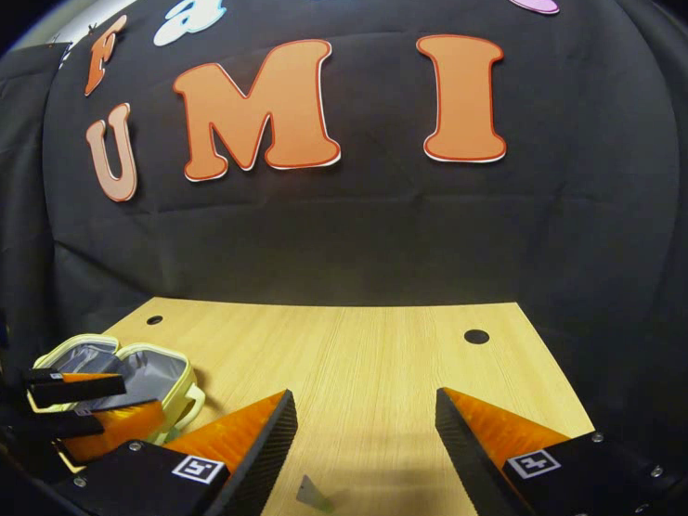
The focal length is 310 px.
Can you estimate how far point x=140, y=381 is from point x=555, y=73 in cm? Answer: It's about 111.9 centimetres.
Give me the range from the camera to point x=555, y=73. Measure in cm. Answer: 38.0 centimetres or so.
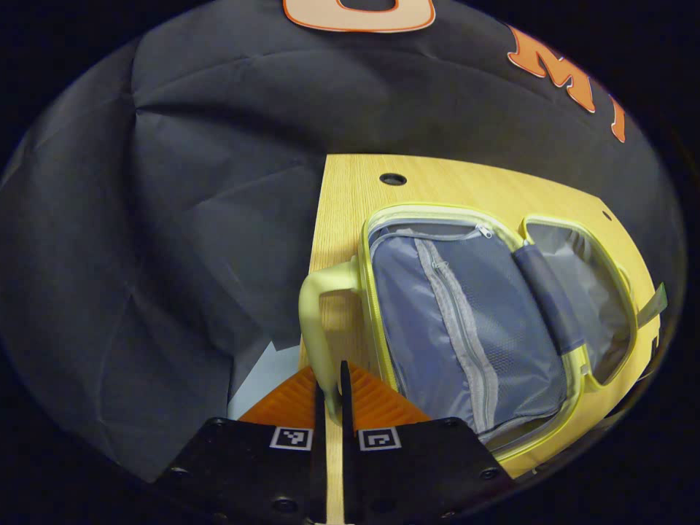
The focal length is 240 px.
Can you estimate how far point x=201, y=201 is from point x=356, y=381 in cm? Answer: It's about 53.2 centimetres.
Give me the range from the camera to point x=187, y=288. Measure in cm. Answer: 48.6 centimetres or so.
